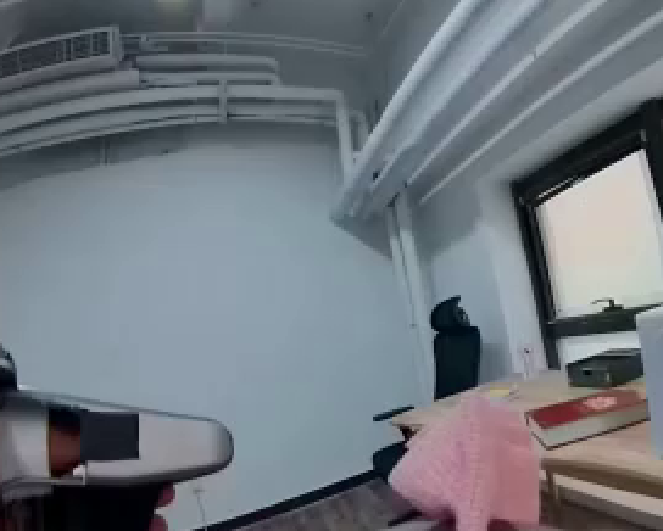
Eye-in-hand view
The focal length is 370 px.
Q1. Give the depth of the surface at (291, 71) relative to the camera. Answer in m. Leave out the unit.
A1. 2.8

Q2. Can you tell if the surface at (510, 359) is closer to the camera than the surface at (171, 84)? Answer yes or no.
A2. Yes

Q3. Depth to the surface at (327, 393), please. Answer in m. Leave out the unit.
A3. 2.6

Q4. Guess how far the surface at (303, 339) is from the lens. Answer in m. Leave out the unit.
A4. 2.6

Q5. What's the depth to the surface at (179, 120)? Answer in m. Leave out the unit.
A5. 2.6

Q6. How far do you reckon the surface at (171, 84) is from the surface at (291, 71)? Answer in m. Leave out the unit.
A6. 0.8

